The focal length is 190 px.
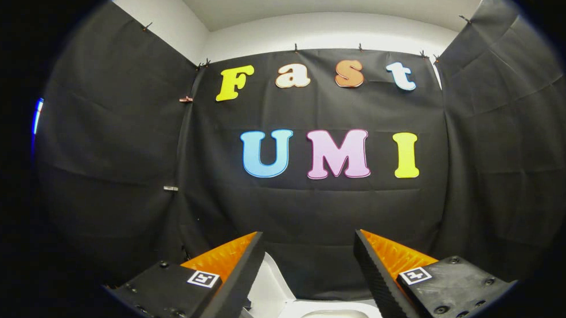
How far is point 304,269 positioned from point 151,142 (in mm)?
1303

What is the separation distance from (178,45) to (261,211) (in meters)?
2.521

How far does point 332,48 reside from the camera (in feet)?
4.278

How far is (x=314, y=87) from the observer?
1.206 m

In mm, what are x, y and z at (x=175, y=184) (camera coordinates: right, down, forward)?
(-757, 207, 1155)

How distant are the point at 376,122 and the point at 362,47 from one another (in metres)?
0.943

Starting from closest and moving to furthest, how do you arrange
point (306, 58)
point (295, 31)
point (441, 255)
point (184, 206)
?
point (441, 255), point (184, 206), point (306, 58), point (295, 31)

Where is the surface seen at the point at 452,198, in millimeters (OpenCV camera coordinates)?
(961, 280, 737)

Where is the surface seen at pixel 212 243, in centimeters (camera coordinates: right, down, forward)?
(-49.4, 64.2, 108.7)

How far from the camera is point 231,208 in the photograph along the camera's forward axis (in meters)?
1.063

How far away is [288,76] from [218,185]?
1011 mm

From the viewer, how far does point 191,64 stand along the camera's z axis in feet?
5.086

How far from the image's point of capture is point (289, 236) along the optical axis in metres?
0.958

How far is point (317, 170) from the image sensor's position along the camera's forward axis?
39.76 inches

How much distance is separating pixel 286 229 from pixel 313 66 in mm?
1327

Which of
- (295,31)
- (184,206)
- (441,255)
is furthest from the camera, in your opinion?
(295,31)

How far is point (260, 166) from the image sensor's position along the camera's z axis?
109.1cm

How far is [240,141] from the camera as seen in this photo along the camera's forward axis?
1.180 metres

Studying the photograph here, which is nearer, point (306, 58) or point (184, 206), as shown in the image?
point (184, 206)

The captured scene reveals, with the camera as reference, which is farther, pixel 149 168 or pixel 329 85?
pixel 329 85

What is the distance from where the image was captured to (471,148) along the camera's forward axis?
0.667 meters

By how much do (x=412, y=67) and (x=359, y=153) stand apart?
101.4 centimetres
